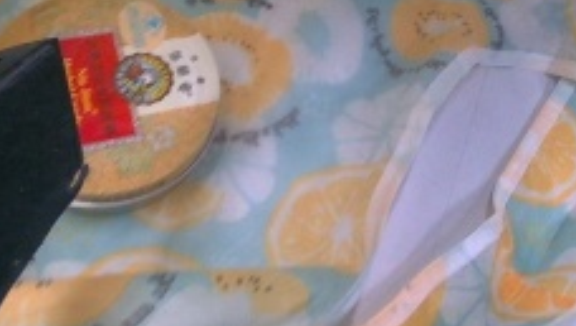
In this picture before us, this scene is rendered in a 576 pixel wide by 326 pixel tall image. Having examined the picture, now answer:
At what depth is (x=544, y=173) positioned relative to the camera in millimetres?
218

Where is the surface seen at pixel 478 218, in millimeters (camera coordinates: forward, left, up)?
(205, -71, -21)

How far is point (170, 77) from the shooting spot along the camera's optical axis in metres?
0.172

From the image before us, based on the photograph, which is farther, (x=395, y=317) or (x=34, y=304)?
(x=395, y=317)

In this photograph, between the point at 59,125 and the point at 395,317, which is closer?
the point at 59,125

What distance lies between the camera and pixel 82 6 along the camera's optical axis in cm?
17.4

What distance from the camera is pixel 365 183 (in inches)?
7.71

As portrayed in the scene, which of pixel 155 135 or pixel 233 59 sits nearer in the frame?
pixel 155 135

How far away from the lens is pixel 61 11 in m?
0.172

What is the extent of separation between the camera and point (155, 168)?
16.1 cm

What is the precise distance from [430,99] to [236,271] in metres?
0.098

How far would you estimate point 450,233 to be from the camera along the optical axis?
0.654 feet

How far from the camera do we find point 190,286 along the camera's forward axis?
17.1cm

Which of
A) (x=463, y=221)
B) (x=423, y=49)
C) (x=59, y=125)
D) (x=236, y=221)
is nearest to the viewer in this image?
(x=59, y=125)

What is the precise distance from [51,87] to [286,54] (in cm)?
13.5

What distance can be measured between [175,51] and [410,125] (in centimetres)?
9.0

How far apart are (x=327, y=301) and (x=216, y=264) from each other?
37 millimetres

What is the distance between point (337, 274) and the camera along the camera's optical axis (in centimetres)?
18.3

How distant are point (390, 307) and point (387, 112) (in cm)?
7.0

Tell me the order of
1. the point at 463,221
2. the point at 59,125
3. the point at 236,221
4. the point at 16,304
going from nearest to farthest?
1. the point at 59,125
2. the point at 16,304
3. the point at 236,221
4. the point at 463,221

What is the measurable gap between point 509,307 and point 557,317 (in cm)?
1.9

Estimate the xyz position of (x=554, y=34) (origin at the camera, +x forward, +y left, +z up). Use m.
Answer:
(0.233, -0.118, 0.057)

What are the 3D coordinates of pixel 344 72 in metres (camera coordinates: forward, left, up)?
(0.212, -0.022, 0.036)
